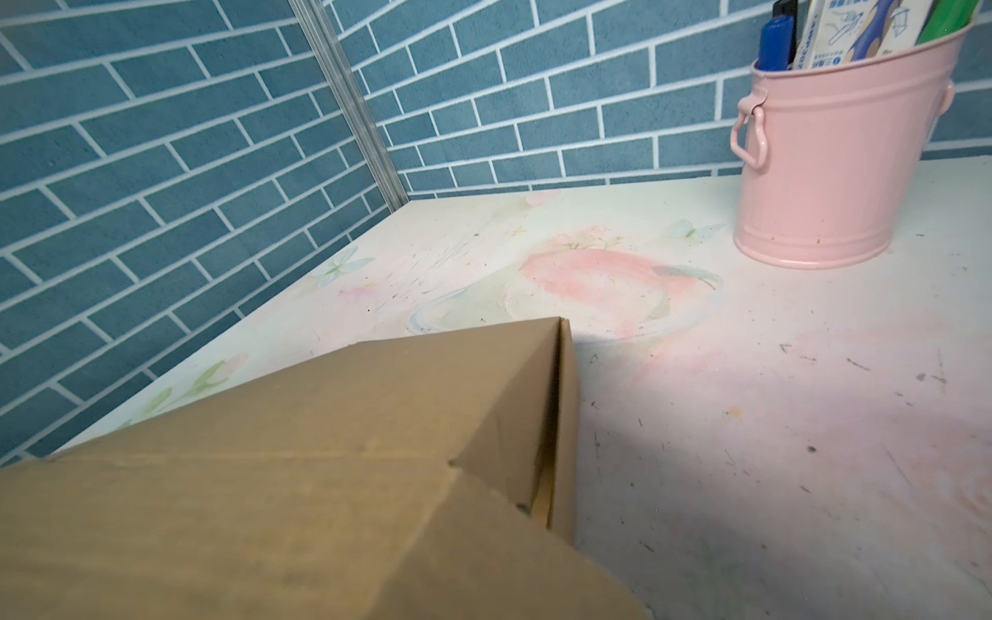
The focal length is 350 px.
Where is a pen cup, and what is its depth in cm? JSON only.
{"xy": [838, 125], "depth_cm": 19.7}
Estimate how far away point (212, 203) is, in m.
0.51
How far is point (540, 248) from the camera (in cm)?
39.1
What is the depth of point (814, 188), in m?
0.22
